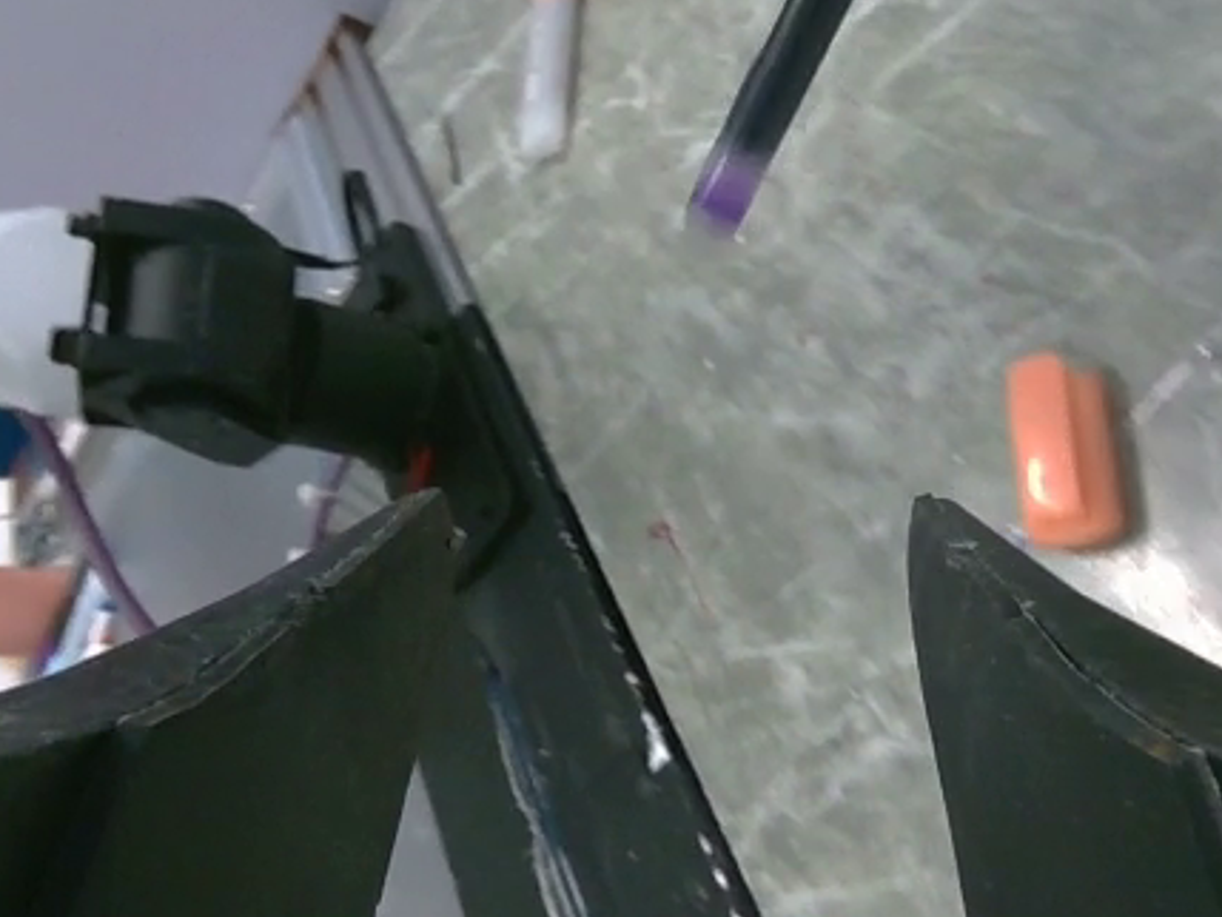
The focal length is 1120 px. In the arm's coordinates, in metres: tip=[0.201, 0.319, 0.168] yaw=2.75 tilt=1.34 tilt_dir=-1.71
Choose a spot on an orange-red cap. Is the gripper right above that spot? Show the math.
Orange-red cap: pixel (1063, 451)
Where the gripper would land: (1193, 634)
Offset right in the image ≈ -0.016 m
Offset up in the image ≈ 0.042 m
Image right, in the arm's axes = (cos(yaw), sin(yaw)) = (cos(2.75), sin(2.75)) = (-0.924, 0.382)
Image up, in the arm's axes = (-sin(yaw), cos(yaw)) = (-0.382, -0.924)
Move = offset right × image right + offset up × image up = -0.016 × (-0.924, 0.382) + 0.042 × (-0.382, -0.924) = (-0.001, -0.045) m
Target = tip + move = (0.201, 0.319) + (-0.001, -0.045) = (0.200, 0.274) m
Distance to move = √((-0.001)² + (-0.045)²) = 0.045 m
Lined up (within 0.02 m)? 0.045 ≥ 0.02, so no
